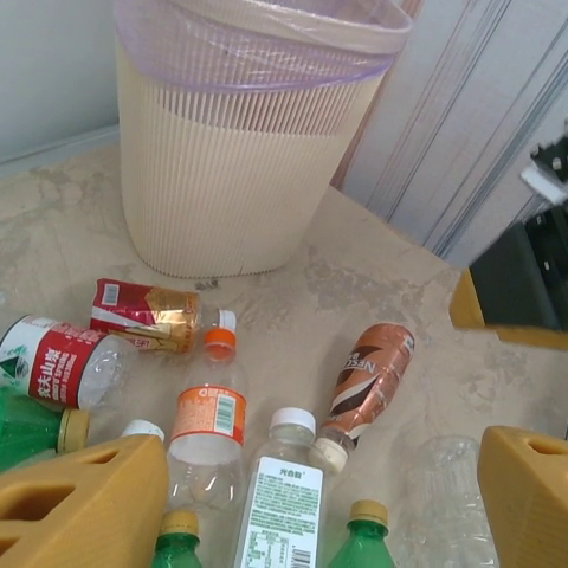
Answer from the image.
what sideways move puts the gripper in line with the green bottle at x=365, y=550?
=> 3.5 centimetres to the right
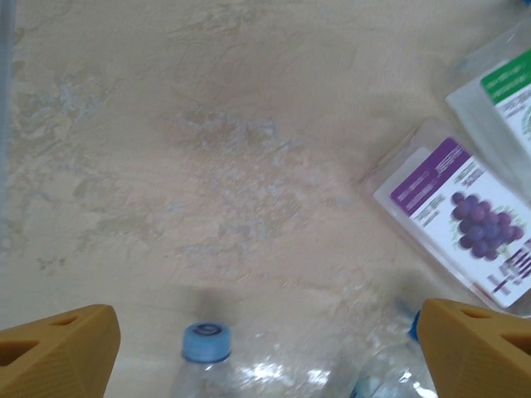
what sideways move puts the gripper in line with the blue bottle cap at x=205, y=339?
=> 3.7 centimetres to the left
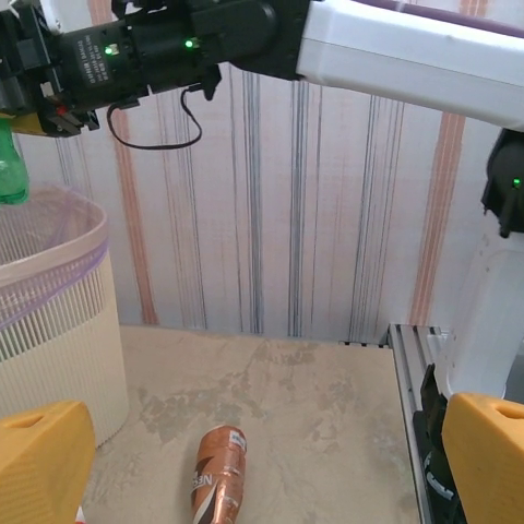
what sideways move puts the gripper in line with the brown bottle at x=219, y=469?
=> 4.8 centimetres to the left
